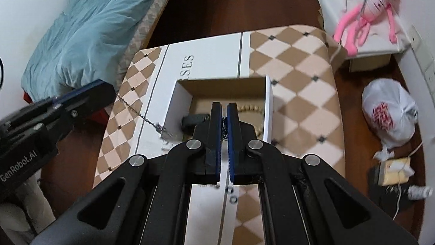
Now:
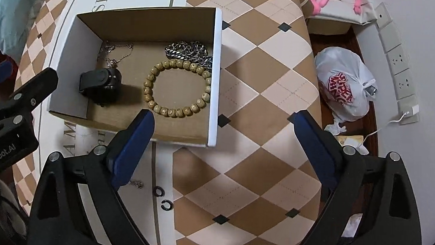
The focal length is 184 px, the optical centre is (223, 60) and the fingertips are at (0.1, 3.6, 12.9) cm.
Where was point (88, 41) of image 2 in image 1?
[185, 97]
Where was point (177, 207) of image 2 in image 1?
[240, 201]
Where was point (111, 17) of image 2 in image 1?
[200, 83]
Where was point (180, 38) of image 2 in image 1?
[244, 94]
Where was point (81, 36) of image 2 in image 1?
[181, 94]
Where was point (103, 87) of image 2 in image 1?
[201, 124]
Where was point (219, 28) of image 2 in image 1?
[268, 88]
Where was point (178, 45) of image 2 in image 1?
[243, 99]
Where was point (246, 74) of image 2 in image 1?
[289, 113]
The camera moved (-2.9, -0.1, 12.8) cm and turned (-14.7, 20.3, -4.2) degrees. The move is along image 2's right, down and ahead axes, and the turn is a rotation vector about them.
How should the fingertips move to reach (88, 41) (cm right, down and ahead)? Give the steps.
In image 1: (185, 97)
Lens distortion: too large to triangulate
Depth ≈ 19.3 cm
Right of the camera ≈ -17.7 cm
Down from the camera ≈ -2.5 cm
Offset = (right, down, depth) − fingertips = (-17.7, -2.5, 19.3) − (0.1, 3.6, 12.9) = (-17.8, -6.1, 6.4) cm
Between the fingers? no
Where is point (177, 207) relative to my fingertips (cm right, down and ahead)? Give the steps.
In image 1: (240, 201)
Lens distortion: noticeable, but triangulation still works here
Corrected for the turn = (240, 201) rotated by (14.7, -20.3, 4.2) degrees = (168, 139)
Parallax in y = 139 − 207 = -68 px
Pixels from centre = 139 − 60 = 79 px
Depth = (focal length × move down − pixels from centre × move ahead) ÷ parallax = (184 × (-0.1) − 79 × 12.8) ÷ (-68) = (-18.4 − 1011.2) ÷ (-68) = -1029.6 ÷ (-68) = 15.1 cm
Right of the camera ≈ -5.2 cm
Down from the camera ≈ 16.3 cm
Offset = (right, down, depth) − fingertips = (-5.2, 16.3, 15.1) − (0.1, 3.6, 12.9) = (-5.3, 12.7, 2.2) cm
Between the fingers? no
